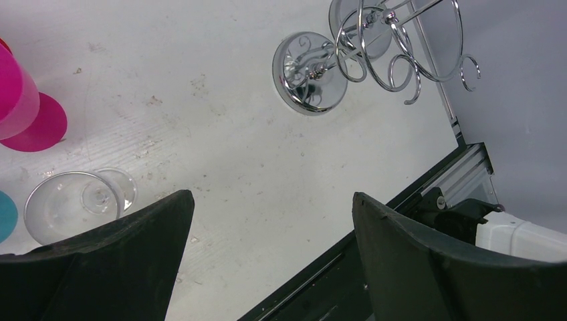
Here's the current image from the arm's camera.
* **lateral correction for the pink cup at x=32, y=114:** Left.
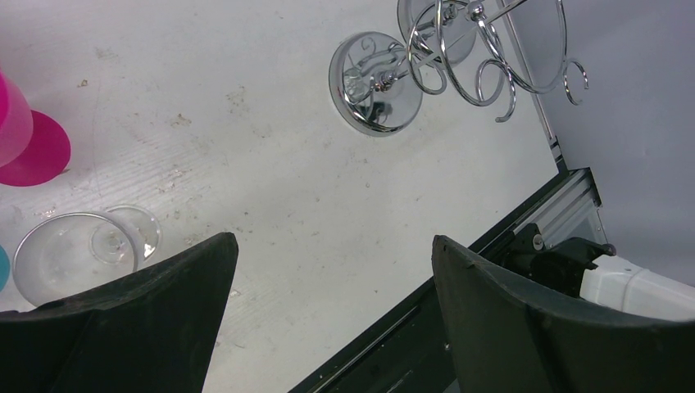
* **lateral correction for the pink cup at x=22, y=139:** Left.
